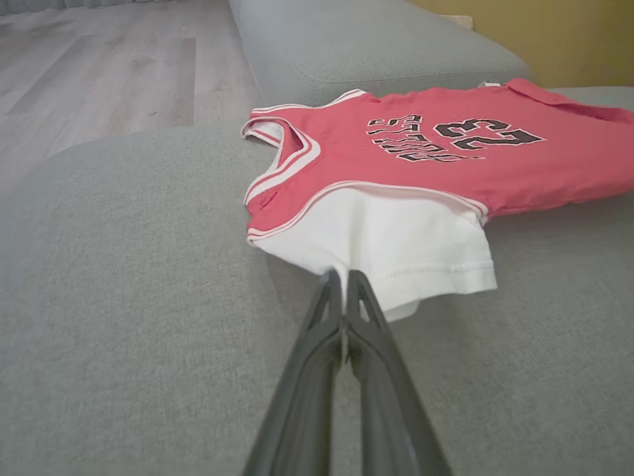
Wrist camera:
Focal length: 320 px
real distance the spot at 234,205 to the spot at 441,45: 669 mm
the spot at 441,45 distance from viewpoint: 696 mm
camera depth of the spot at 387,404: 62 mm
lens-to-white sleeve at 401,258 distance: 157 mm
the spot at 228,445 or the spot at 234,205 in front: the spot at 228,445
